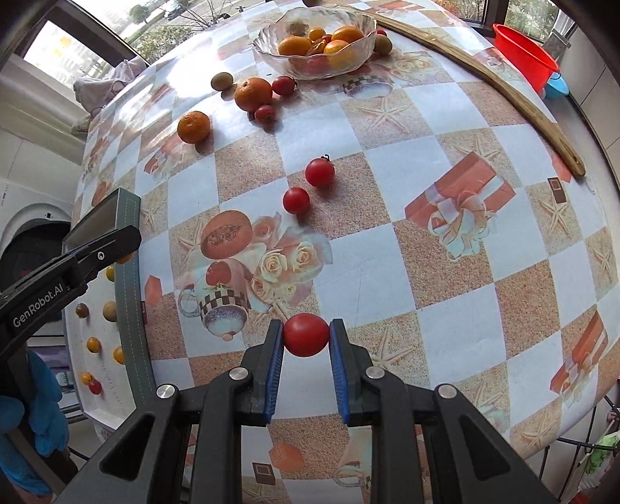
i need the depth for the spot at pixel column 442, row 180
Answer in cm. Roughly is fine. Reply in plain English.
The spot at pixel column 442, row 180 sits about 16 cm away.
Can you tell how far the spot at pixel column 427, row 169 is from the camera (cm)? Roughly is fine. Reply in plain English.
I'd estimate 17 cm.
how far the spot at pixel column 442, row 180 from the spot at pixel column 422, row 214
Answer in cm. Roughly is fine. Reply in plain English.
It comes to 4 cm.
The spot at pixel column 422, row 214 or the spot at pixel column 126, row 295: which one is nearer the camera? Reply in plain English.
The spot at pixel column 422, row 214, I think.
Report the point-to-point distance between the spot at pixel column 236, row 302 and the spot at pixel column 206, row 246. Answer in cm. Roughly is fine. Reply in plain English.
Close to 6 cm.
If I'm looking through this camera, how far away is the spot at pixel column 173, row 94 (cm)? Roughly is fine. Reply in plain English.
Close to 27 cm.
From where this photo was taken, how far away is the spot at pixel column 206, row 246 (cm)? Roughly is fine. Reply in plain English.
20 cm from the camera.
